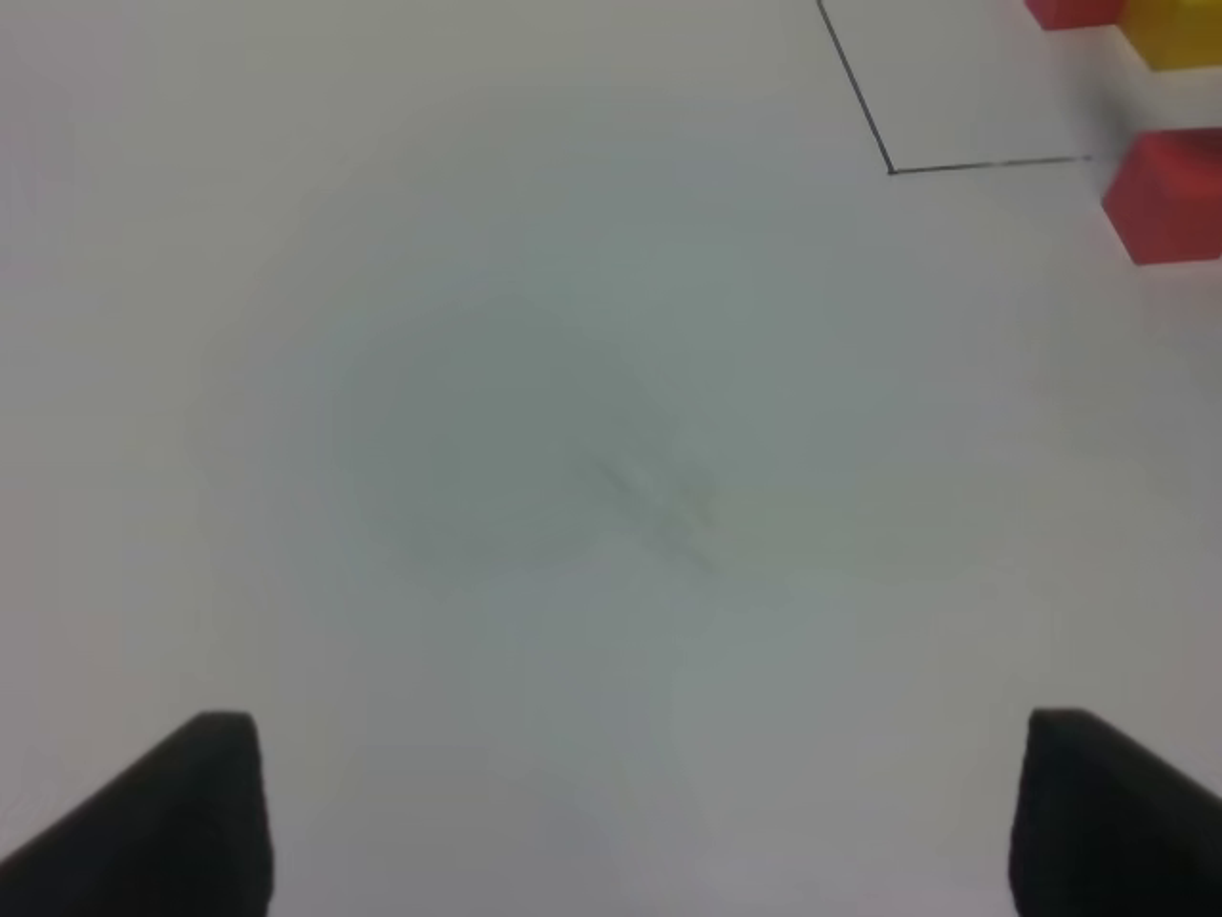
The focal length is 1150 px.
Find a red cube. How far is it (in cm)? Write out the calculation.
Location: (1165, 195)
Edges: (1162, 132), (1162, 262)
Size in the image = 262 − 132 = 130 px
Real size ≈ 5.6 cm
Distance = focal length × real size ÷ size in the image = 1150 × 5.6 ÷ 130 = 49.5 cm
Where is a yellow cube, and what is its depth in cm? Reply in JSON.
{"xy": [1173, 33], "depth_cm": 58.5}
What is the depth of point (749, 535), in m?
0.414
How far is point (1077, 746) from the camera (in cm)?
11.6
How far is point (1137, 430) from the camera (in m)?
0.460
